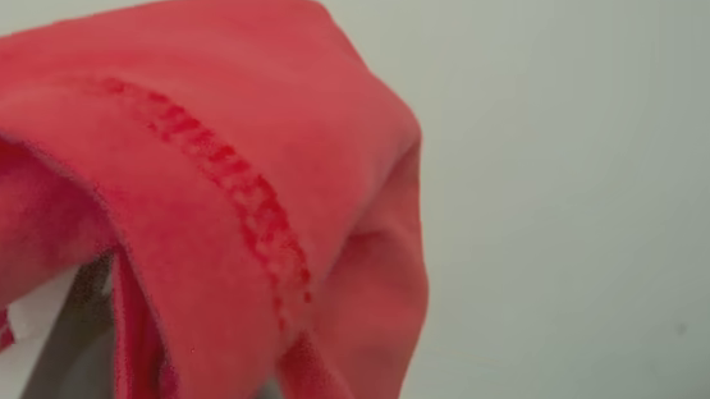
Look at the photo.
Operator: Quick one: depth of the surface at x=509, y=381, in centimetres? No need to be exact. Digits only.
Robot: 63
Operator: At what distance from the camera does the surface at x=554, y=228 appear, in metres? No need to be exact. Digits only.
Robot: 0.55
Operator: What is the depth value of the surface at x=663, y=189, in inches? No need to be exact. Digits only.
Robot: 21
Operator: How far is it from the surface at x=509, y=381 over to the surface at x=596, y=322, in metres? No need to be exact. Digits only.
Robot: 0.10
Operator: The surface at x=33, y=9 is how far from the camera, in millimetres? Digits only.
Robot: 562
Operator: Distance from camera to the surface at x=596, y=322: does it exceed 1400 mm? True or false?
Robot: False
